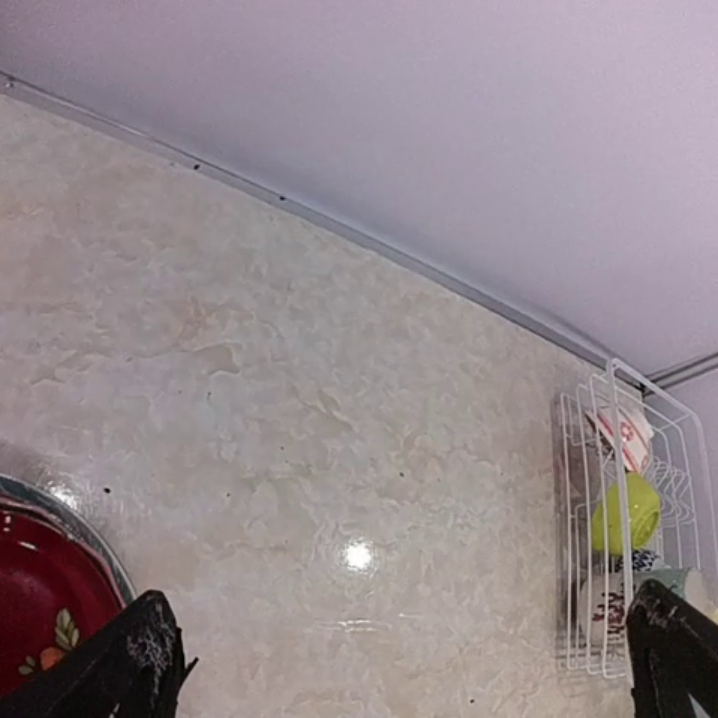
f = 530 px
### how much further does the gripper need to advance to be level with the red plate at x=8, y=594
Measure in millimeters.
~81mm.

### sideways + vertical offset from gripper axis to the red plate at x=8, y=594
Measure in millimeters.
220mm to the left, then 131mm down.

